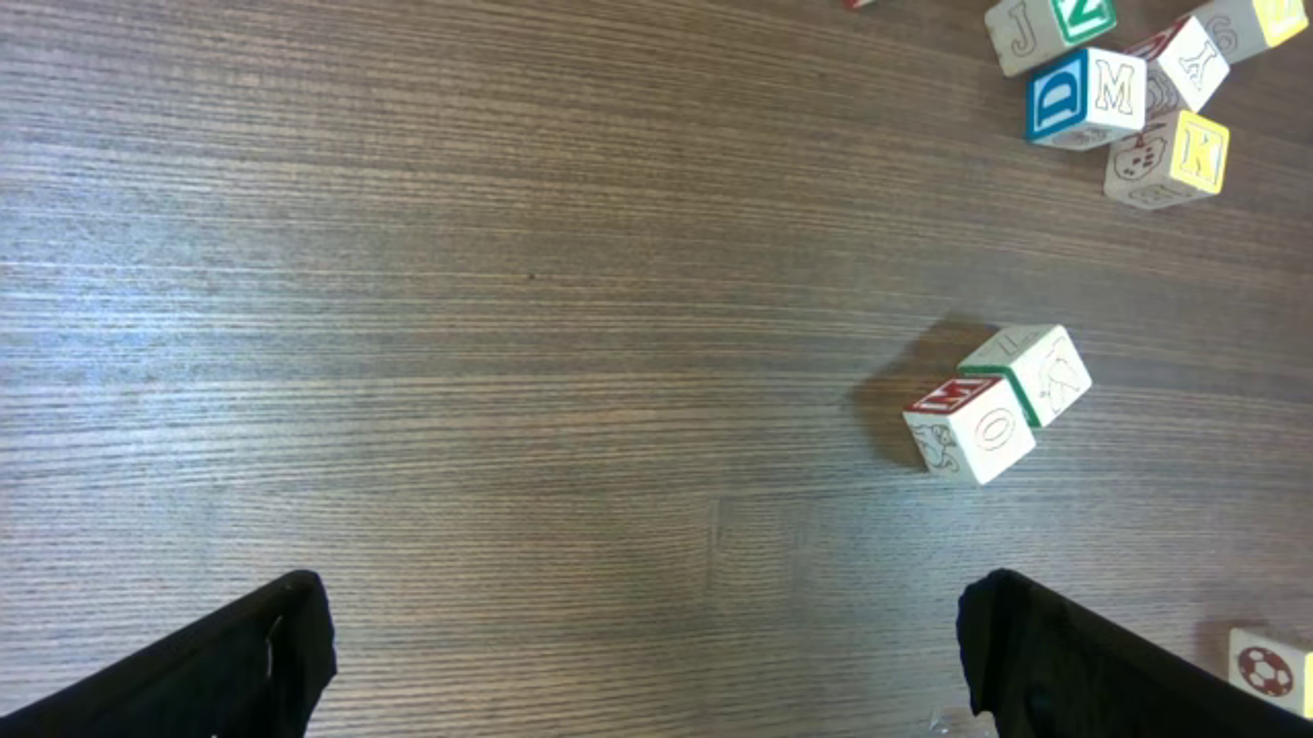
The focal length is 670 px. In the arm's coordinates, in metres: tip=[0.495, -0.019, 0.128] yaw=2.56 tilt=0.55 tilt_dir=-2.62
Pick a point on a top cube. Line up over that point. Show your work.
Top cube: at (1063, 31)
Going straight down, the gripper lands at: (546, 479)
Error right in the picture ≈ 0.192 m
Error up in the picture ≈ 0.173 m
Picture right, in the arm's axes = (cos(yaw), sin(yaw)) = (cos(2.56), sin(2.56)) = (-0.836, 0.549)
Picture up, in the arm's axes = (-sin(yaw), cos(yaw)) = (-0.549, -0.836)
Move = error right · picture right + error up · picture up = 0.192 · (-0.836, 0.549) + 0.173 · (-0.549, -0.836) = (-0.255, -0.039) m
New position = tip + move = (0.495, -0.019) + (-0.255, -0.039) = (0.240, -0.058) m
Length of the move = √((-0.255)² + (-0.039)²) = 0.258 m
Already lined up (within 0.02 m)? 0.258 ≥ 0.02, so no
